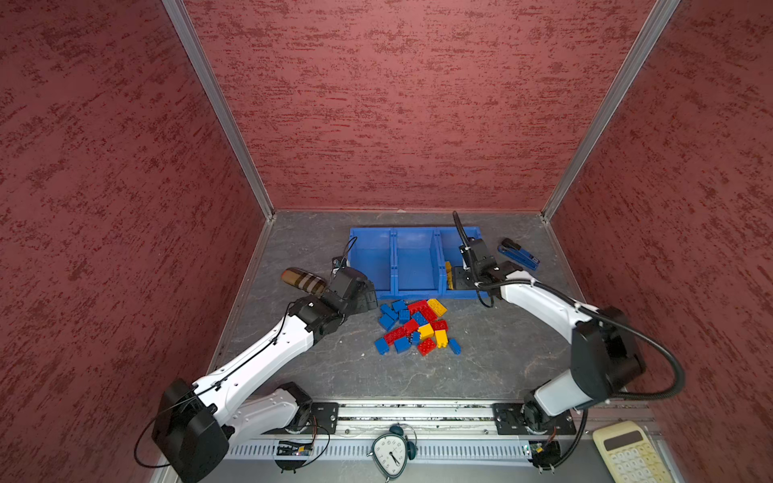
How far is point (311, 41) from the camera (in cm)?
77.8
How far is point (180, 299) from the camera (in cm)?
77.2
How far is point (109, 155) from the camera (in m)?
0.574
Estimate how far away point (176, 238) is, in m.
0.752
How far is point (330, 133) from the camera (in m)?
0.989
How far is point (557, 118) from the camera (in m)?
0.949
